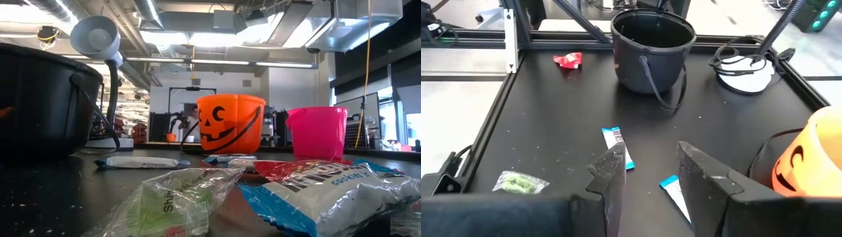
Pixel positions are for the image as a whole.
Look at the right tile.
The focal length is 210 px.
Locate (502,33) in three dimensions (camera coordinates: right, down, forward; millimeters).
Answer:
(-360, -234, 588)

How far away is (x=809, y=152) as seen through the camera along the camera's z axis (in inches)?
10.51

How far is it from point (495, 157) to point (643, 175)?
9.91 inches

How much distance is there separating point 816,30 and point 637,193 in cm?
340.2

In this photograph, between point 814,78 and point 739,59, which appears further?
point 814,78

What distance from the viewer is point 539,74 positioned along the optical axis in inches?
20.20

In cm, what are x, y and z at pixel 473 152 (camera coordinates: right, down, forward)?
(-26.8, 6.0, 36.0)

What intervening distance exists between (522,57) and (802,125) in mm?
688

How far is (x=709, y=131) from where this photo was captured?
432mm

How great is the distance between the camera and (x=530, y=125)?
0.409m

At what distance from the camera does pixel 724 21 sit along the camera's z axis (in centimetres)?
252.8

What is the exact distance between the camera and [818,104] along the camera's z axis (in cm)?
50.0

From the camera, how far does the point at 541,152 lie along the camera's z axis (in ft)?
1.218

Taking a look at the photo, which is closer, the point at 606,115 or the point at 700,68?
the point at 606,115

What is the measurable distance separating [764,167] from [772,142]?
7.0cm

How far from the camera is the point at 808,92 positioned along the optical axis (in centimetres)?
52.5

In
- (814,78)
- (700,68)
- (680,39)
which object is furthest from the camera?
(814,78)
